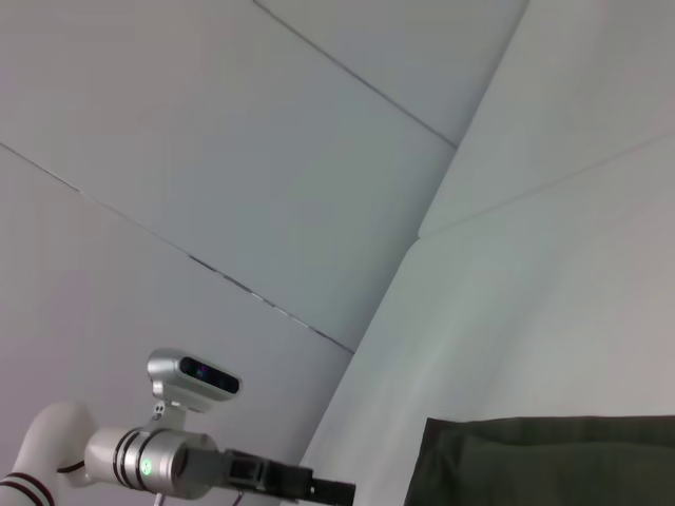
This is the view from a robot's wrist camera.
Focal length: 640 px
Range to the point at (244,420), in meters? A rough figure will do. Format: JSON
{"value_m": 1.00}
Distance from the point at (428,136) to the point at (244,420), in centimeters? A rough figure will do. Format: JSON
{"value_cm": 57}
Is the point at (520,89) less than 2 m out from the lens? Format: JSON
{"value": true}
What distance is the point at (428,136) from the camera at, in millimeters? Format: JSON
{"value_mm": 1132}
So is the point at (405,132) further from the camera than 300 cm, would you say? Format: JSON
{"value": false}
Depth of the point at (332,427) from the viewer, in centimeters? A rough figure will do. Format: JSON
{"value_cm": 90}
